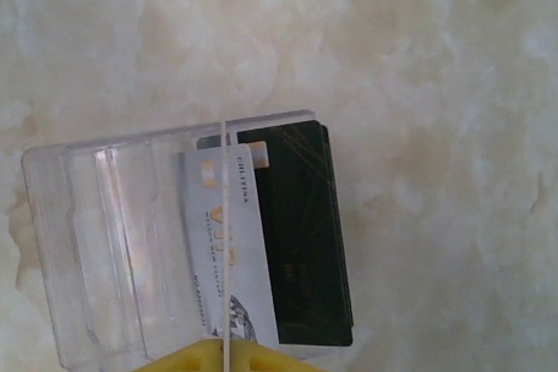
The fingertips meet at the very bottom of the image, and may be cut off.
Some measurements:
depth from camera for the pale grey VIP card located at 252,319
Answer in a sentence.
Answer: The camera is separated from the pale grey VIP card located at 252,319 by 197 millimetres.
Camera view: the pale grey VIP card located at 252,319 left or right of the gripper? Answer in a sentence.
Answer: Horizontally, the pale grey VIP card located at 252,319 is offset from the gripper to the right.
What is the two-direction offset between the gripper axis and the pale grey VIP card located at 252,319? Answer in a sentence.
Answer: The sideways and vertical offset from the gripper's axis to the pale grey VIP card located at 252,319 is 13 millimetres to the right and 63 millimetres down.
